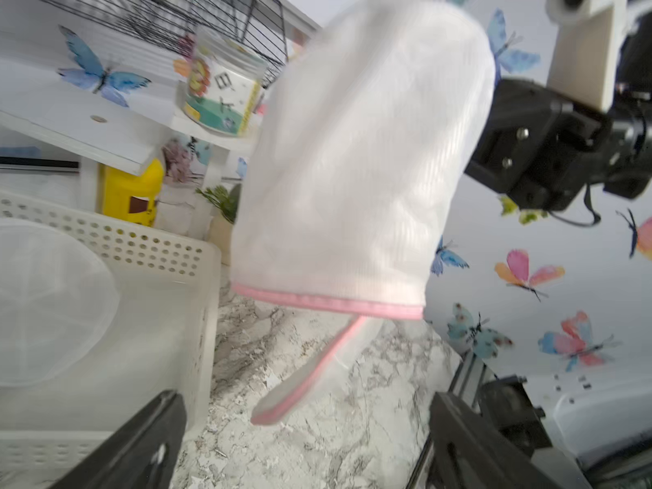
Say how far the tool tip is from the bag at column 356, row 168. Answer in m. Answer in a sentence.
Distance from the claw tips to the bag at column 356, row 168 is estimated at 0.097 metres.
